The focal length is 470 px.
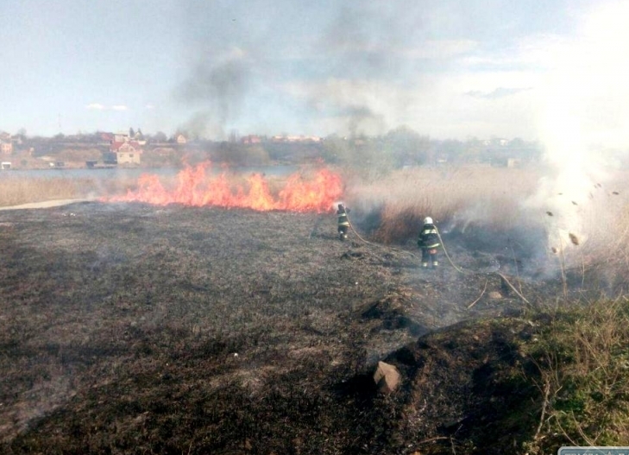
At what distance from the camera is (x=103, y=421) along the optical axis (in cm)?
478

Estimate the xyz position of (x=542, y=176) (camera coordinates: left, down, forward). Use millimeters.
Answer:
(-7072, -1579, 14567)

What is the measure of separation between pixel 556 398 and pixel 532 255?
8.91 metres

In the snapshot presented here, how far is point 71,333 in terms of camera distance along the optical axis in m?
7.32

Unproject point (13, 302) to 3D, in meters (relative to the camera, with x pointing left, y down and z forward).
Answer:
(5.71, 1.42, 8.92)

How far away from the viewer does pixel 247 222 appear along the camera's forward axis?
19243 mm

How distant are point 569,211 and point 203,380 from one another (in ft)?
30.7

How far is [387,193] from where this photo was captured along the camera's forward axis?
20.9 meters

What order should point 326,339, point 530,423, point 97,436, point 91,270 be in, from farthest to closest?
point 91,270 → point 326,339 → point 97,436 → point 530,423

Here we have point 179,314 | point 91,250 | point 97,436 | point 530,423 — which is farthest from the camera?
point 91,250

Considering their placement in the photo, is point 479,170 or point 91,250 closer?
point 91,250

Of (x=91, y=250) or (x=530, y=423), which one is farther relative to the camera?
(x=91, y=250)

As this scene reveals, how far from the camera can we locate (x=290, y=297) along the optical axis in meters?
9.12

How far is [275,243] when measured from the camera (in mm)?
14455

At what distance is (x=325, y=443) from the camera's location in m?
4.34

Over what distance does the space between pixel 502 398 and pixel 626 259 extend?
451 centimetres

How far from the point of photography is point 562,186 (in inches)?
456

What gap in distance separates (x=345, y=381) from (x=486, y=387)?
159 cm

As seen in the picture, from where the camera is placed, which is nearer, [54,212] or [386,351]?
[386,351]

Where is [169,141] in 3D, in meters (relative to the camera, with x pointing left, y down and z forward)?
(14.03, -8.34, 45.70)

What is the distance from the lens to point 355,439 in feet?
14.3

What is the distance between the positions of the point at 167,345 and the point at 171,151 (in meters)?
48.8

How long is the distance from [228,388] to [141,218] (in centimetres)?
1648
